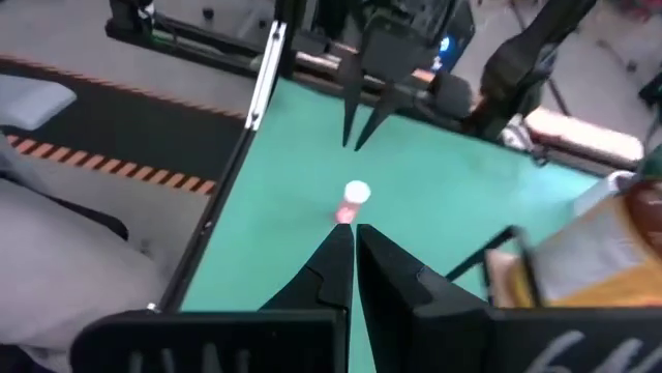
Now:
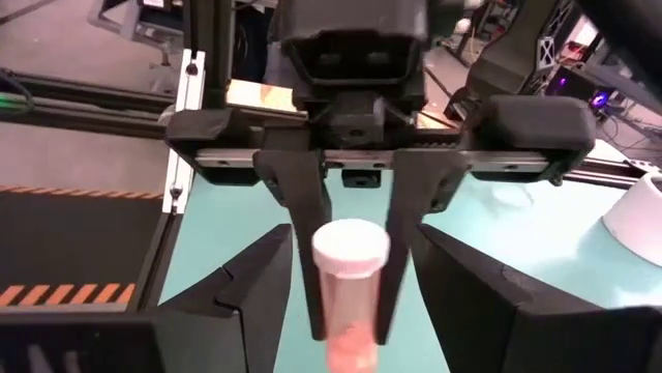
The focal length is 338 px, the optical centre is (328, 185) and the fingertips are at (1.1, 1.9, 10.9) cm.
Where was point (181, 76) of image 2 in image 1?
[268, 40]
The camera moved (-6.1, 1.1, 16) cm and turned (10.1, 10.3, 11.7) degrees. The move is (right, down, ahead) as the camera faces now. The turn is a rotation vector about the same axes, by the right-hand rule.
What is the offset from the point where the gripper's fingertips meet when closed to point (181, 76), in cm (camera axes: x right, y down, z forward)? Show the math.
In image 1: (268, 40)
Lens distortion: small
With the camera's turn undone = (268, 40) rotated by (-10.1, -10.3, -11.7) degrees = (185, 121)
Parallax in y = 121 - 76 = 45 px
Pixels from centre = 121 - 185 = -64 px
Depth = (focal length · move down - pixels from centre · move ahead) / parallax = (338 · 1.1 - (-64) · 16) / 45 = (371.8 - (-1024)) / 45 = 1395.8 / 45 = 31.0 cm
Right of the camera ≈ -13.6 cm
Down from the camera ≈ -10.0 cm
From the fingertips = (right, down, depth) - fingertips = (-13.6, -10.0, 31.0) - (1.1, 1.9, 10.9) = (-14.7, -11.9, 20.1) cm
Between the fingers? no
